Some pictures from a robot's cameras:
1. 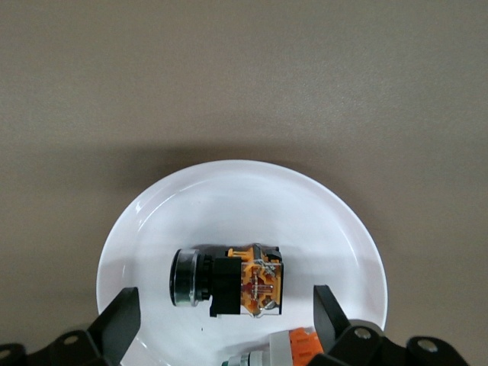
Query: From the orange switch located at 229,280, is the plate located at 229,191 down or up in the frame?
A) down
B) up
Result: B
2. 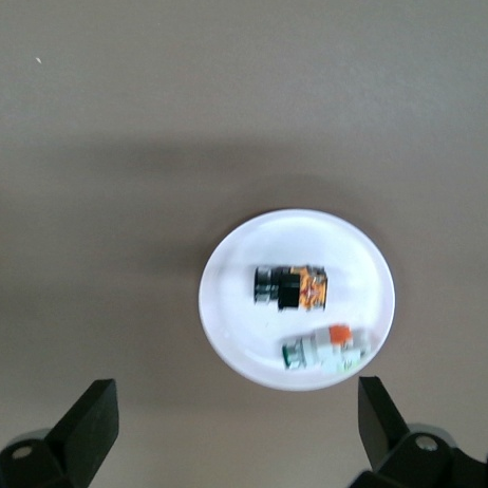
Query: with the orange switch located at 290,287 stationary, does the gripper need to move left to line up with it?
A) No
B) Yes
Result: A
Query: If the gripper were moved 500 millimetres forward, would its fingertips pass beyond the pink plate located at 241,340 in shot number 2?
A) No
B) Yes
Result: B
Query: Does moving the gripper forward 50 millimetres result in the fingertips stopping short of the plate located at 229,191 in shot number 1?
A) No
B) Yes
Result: A
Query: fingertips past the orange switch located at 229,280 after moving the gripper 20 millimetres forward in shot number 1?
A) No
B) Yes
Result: B
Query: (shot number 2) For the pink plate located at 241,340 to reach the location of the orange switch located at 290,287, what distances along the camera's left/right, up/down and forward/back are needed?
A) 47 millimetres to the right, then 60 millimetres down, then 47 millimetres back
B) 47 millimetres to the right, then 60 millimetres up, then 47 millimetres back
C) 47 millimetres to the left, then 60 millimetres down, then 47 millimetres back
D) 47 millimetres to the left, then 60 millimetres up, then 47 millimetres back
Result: B
